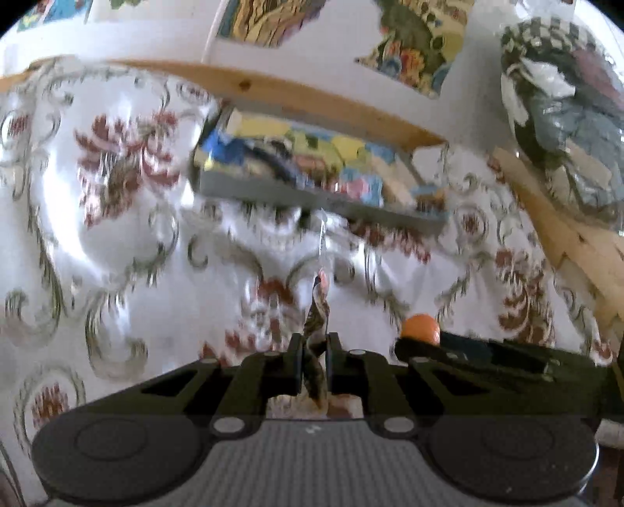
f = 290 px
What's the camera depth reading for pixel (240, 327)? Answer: Around 253 mm.
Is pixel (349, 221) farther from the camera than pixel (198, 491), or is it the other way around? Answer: I think pixel (349, 221).
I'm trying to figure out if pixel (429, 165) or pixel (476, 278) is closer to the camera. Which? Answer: It's pixel (476, 278).
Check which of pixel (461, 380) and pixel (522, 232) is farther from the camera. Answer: The farther one is pixel (522, 232).
